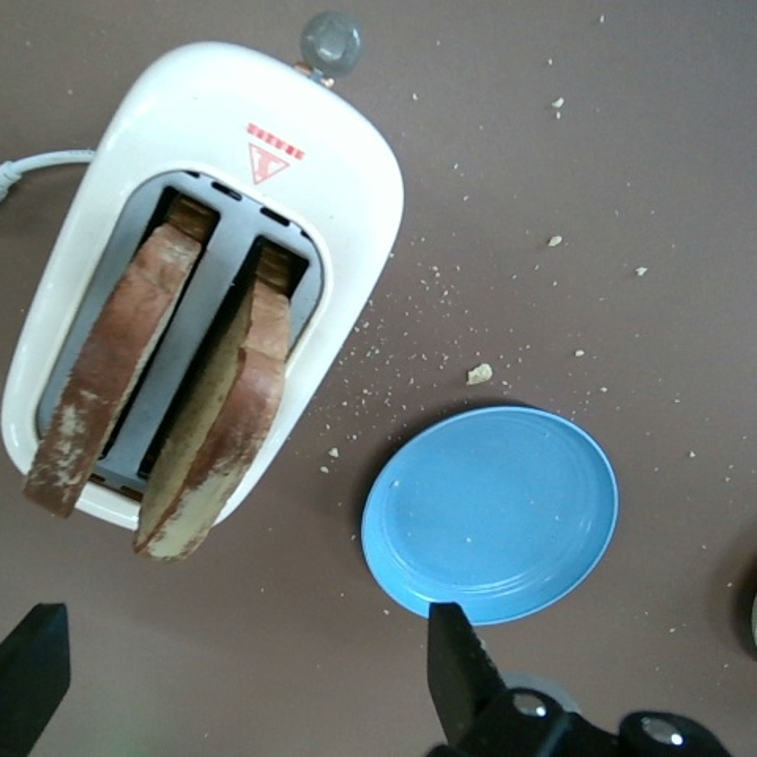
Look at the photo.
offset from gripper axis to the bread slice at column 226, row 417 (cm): 1.0 to the left, 4.8 up
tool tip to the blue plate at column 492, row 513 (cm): 36.9
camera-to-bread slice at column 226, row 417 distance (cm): 20.0
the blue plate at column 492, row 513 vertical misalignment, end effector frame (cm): 6.9 down
